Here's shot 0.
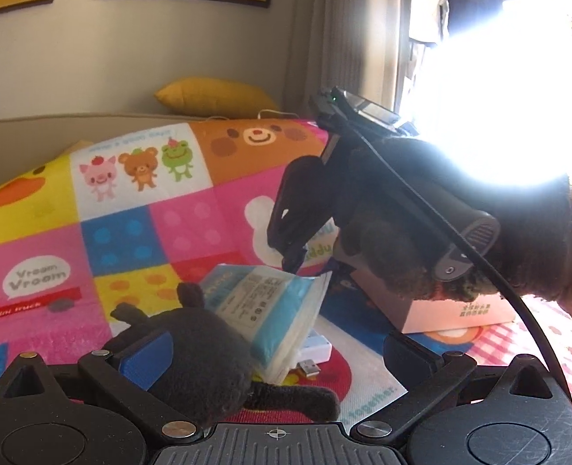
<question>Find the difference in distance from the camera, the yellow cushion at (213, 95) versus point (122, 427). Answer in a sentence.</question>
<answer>The yellow cushion at (213, 95) sits deeper in the scene than point (122, 427), by 91 centimeters.</answer>
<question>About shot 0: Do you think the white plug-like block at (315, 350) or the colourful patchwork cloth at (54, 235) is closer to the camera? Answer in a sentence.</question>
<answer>Comparing how far the white plug-like block at (315, 350) and the colourful patchwork cloth at (54, 235) are from the camera, the nearer is the white plug-like block.</answer>
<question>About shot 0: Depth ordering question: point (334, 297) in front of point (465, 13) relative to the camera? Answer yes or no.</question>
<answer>Yes.</answer>
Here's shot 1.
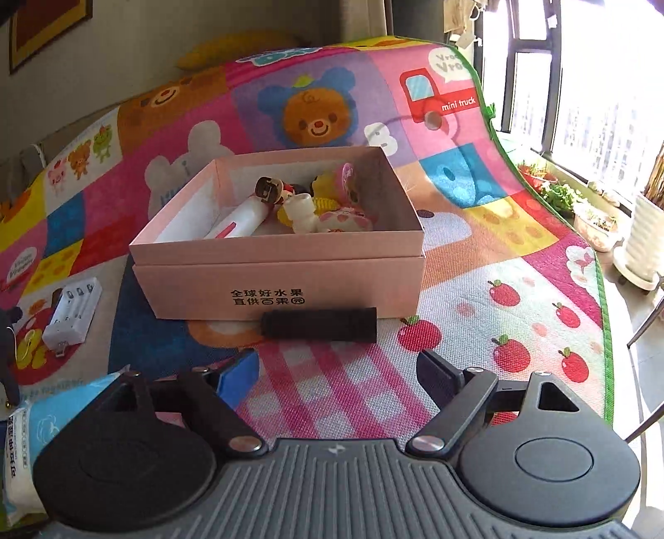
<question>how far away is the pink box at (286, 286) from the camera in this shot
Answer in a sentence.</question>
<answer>From the lens, the pink box at (286, 286) is about 19 centimeters away.</answer>
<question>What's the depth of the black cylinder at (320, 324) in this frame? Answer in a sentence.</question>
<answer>The camera is separated from the black cylinder at (320, 324) by 19 centimeters.</answer>
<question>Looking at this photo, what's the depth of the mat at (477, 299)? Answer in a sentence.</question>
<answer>From the look of it, the mat at (477, 299) is 22 centimeters from the camera.</answer>
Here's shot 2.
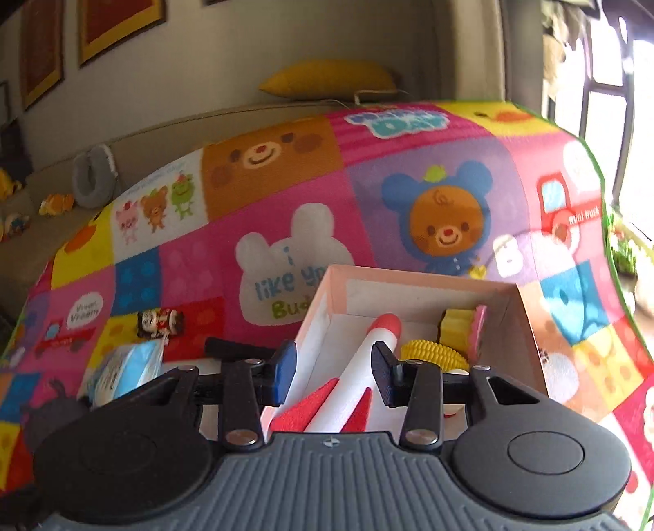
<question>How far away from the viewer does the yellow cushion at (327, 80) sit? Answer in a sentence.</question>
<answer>In this image, the depth of the yellow cushion at (327, 80) is roughly 75 centimeters.</answer>
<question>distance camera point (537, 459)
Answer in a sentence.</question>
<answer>From the viewpoint of this photo, point (537, 459) is 4 centimeters away.</answer>
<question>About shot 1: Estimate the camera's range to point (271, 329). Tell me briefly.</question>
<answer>In camera coordinates, point (271, 329) has a depth of 20 centimeters.</answer>
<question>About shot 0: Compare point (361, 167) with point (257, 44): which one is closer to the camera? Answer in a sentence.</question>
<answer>Of point (257, 44) and point (361, 167), the one nearer the lens is point (361, 167).</answer>
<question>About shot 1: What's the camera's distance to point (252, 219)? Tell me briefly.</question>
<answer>The z-distance from the camera to point (252, 219) is 28 centimeters.</answer>
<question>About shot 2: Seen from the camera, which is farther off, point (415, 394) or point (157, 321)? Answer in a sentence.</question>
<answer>Between point (157, 321) and point (415, 394), the one that lies farther from the camera is point (157, 321).</answer>
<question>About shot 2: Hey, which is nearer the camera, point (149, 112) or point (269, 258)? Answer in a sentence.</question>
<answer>Measured from the camera, the closer of point (149, 112) and point (269, 258) is point (269, 258).</answer>
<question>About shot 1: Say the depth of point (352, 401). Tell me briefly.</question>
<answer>Point (352, 401) appears at a camera distance of 16 centimeters.</answer>
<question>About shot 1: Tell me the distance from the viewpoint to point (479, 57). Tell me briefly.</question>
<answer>Point (479, 57) sits 227 centimeters from the camera.</answer>
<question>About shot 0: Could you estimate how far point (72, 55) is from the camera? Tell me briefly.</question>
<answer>Point (72, 55) is at a depth of 94 centimeters.</answer>
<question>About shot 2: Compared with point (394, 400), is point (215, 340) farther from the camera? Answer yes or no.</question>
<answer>Yes.</answer>
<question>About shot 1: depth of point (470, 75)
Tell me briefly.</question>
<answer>The camera sees point (470, 75) at a depth of 35 centimeters.</answer>
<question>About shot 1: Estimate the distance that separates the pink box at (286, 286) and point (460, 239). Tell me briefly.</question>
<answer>The pink box at (286, 286) and point (460, 239) are 19 centimeters apart.</answer>
